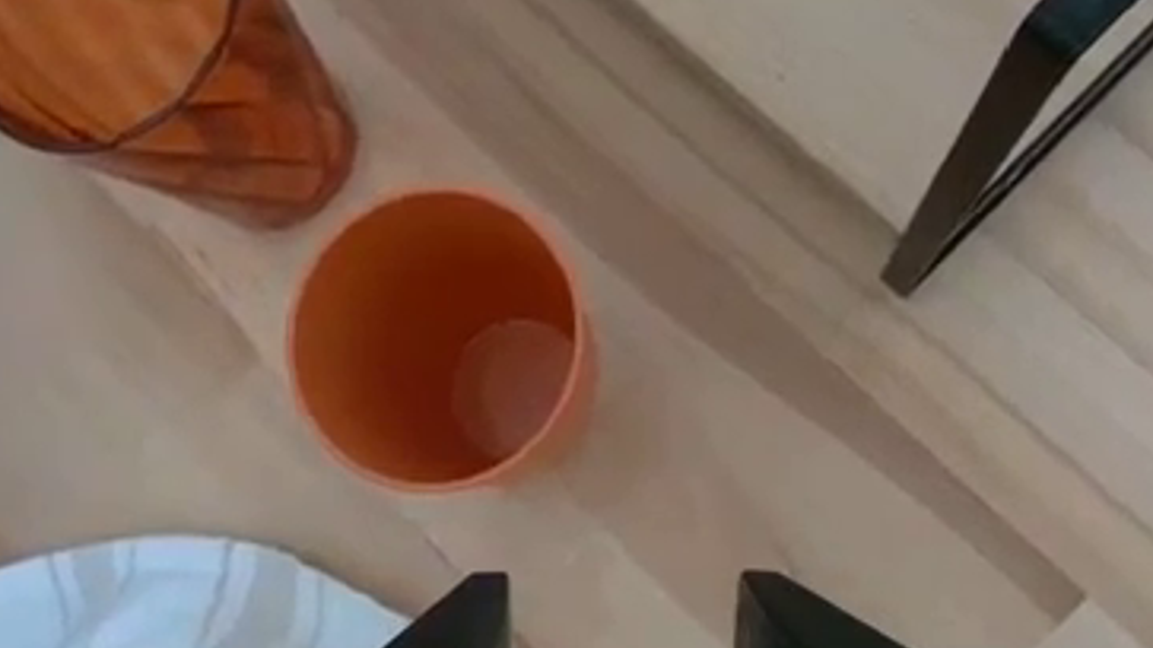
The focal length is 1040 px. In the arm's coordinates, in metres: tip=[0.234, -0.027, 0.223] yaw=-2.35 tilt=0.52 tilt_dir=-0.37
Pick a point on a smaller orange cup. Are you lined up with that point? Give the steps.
Smaller orange cup: at (439, 335)
Going straight down, the gripper lands at: (737, 573)
Gap right in the picture ≈ -0.094 m
Gap up in the picture ≈ 0.078 m
Picture right, in the arm's axes = (cos(yaw), sin(yaw)) = (cos(-2.35), sin(-2.35)) = (-0.703, -0.711)
Picture up, in the arm's axes = (-sin(yaw), cos(yaw)) = (0.711, -0.703)
Move = gap right × picture right + gap up × picture up = -0.094 × (-0.703, -0.711) + 0.078 × (0.711, -0.703) = (0.122, 0.012) m
Goal = tip + move = (0.234, -0.027) + (0.122, 0.012) = (0.356, -0.015) m
Length of the move = √(0.122² + 0.012²) = 0.123 m
Lined up (within 0.02 m)? 0.123 ≥ 0.02, so no
